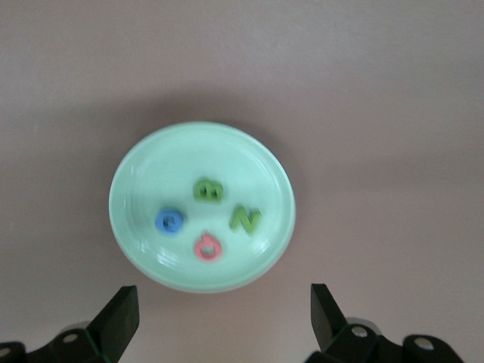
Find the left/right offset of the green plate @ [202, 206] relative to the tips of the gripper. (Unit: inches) left by 1.4 inches
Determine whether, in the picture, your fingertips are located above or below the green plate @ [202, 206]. below
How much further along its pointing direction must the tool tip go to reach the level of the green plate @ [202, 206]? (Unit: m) 0.176 metres
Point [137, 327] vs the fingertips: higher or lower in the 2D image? lower
